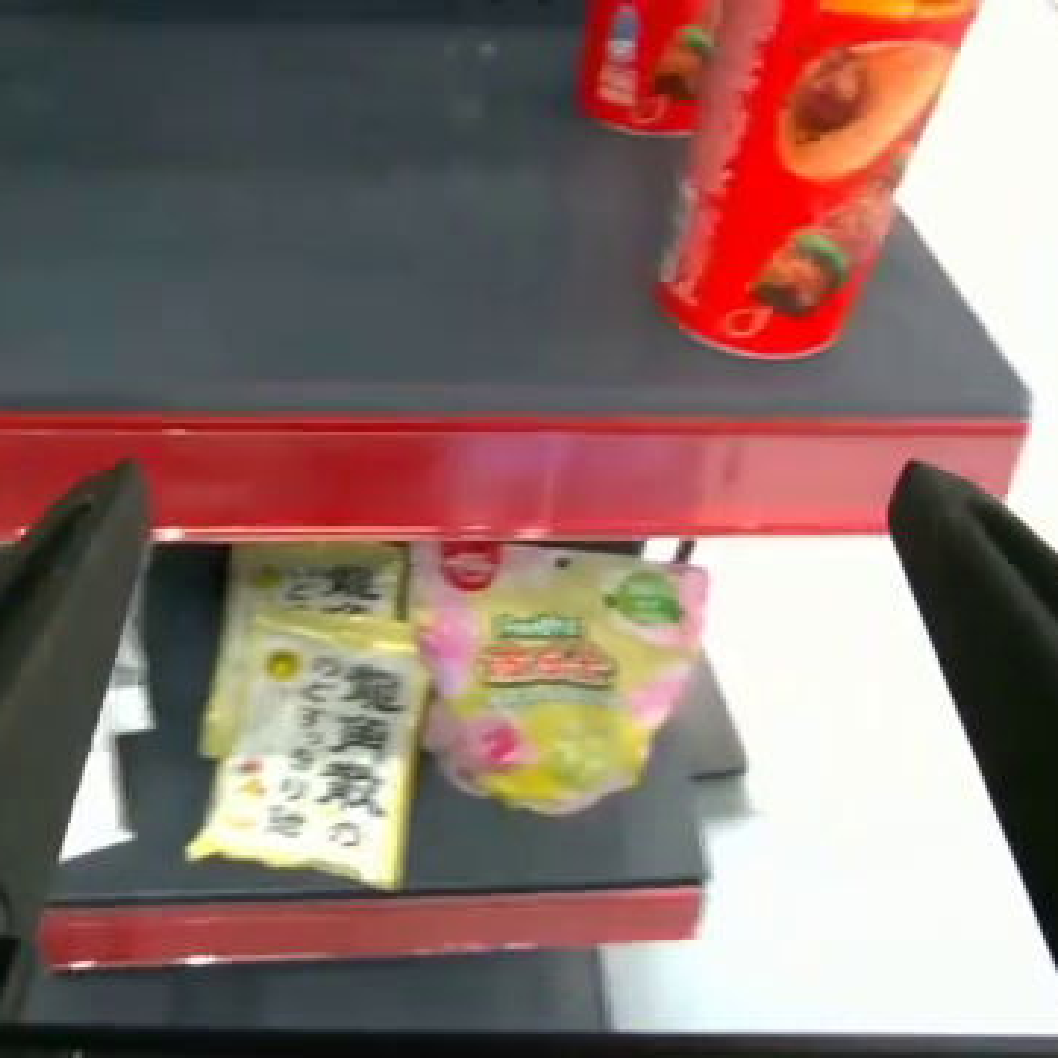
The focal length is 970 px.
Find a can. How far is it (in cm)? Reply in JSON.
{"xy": [833, 69], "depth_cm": 24.8}
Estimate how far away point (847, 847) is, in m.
1.194
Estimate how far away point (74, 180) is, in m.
0.370
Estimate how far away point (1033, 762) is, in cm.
9.7
